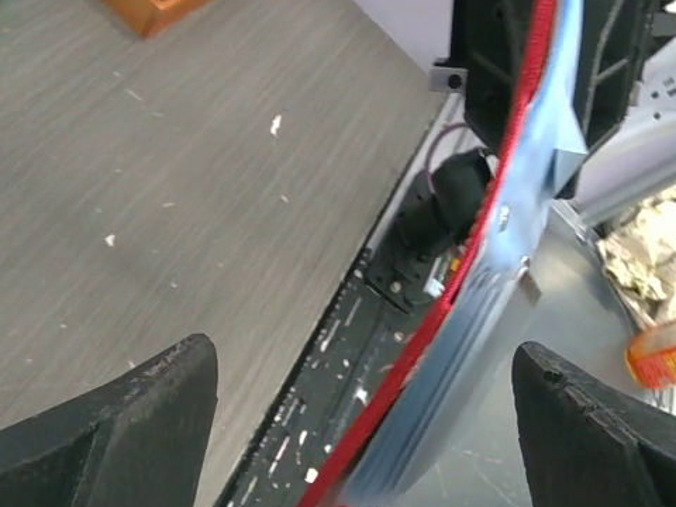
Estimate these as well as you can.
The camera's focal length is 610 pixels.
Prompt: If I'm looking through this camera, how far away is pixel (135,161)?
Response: It's roughly 21.9 in from the lens.

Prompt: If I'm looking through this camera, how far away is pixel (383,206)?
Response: It's roughly 28.0 in from the lens.

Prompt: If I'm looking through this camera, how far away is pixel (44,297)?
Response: It's roughly 18.4 in from the lens.

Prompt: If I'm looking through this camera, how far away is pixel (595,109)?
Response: It's roughly 8.4 in from the lens.

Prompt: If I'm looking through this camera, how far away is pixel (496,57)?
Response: It's roughly 8.3 in from the lens.

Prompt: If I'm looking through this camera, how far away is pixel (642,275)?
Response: It's roughly 36.1 in from the lens.

